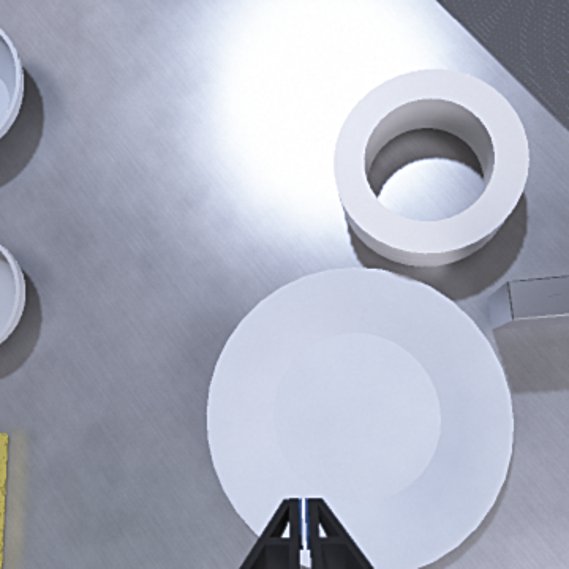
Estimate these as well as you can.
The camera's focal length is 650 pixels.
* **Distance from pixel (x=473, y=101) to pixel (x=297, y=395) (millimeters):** 212 mm
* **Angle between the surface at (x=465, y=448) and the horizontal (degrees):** 24°
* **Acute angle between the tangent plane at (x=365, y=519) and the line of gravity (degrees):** 67°
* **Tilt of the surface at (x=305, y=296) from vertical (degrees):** 65°
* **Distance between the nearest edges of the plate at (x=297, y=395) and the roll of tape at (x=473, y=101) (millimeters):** 10 mm
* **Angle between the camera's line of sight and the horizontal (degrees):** 78°
